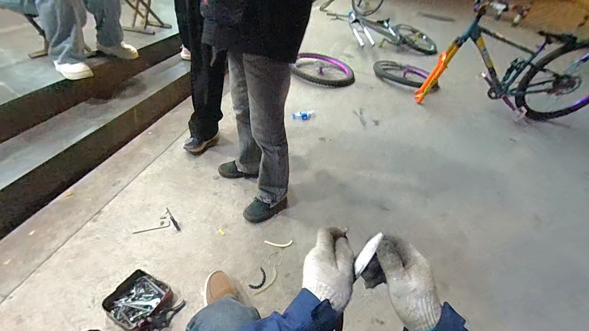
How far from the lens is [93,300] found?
85.6 centimetres

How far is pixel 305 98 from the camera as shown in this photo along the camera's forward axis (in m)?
2.118

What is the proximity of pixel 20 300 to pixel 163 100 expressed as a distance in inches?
48.18

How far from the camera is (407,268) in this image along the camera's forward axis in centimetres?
37.7

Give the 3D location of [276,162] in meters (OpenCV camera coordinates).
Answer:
(-0.072, -0.011, 1.021)

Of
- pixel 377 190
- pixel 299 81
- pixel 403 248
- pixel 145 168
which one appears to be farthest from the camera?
pixel 299 81

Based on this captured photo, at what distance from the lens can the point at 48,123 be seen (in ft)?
4.122

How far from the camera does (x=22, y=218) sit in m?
1.057

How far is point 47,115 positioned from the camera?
1.265 m

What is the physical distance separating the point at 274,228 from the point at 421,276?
0.830 m

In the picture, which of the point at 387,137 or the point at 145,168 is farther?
the point at 387,137

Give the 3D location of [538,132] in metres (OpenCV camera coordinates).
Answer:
(1.687, -0.230, 1.748)

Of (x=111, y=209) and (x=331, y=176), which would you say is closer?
(x=111, y=209)

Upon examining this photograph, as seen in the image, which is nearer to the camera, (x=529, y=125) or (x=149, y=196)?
(x=149, y=196)

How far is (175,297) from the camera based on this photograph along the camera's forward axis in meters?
0.882

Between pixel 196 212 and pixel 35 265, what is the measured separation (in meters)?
0.565

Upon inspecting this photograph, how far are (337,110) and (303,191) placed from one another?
102.2 centimetres

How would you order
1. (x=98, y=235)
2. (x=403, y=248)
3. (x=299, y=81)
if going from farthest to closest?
(x=299, y=81), (x=98, y=235), (x=403, y=248)

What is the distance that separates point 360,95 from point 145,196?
5.495ft

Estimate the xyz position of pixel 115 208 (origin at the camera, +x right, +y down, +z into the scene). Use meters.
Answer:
(-0.783, 0.187, 1.107)

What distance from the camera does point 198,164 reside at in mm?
1379

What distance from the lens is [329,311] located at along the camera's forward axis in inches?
14.57

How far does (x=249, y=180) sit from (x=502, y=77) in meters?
2.077
